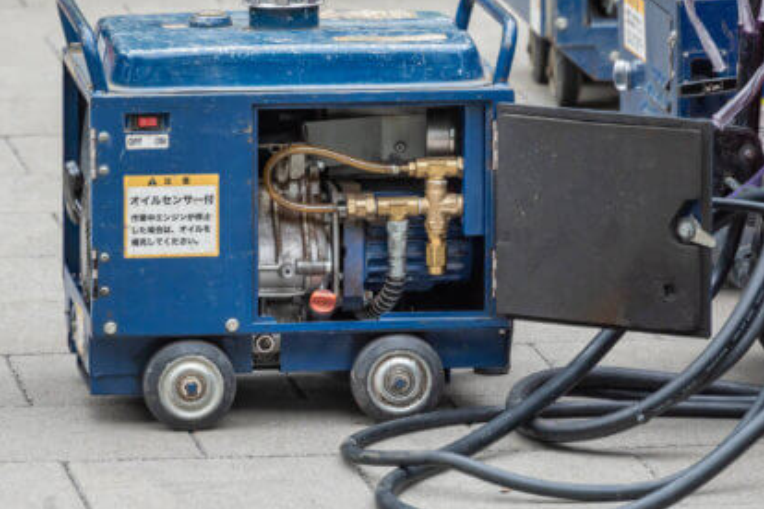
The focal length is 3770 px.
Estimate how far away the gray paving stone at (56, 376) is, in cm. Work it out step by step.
Edge pixels: (9, 359), (94, 399)
Real size ≈ 29.5 cm
Size in the image = √((94 - 9)² + (399 - 359)²) = 94 px
Distance = focal length × real size / size in the image = 3770 × 29.5 / 94 = 1183.1 cm
